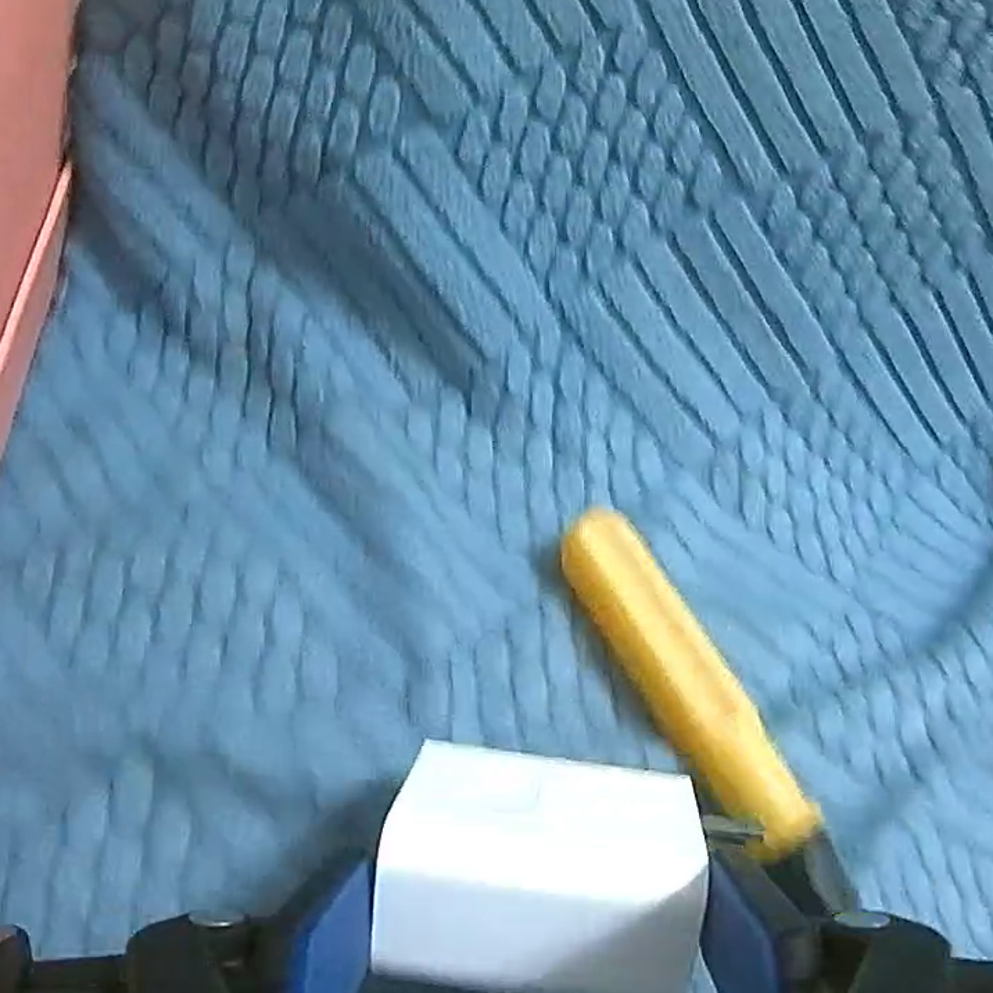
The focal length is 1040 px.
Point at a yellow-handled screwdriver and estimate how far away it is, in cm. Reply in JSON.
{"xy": [616, 581], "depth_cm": 23.7}
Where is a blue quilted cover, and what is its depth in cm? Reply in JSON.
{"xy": [717, 150], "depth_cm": 27.0}
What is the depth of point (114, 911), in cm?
18.0
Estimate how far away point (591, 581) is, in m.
0.24
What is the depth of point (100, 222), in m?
0.25
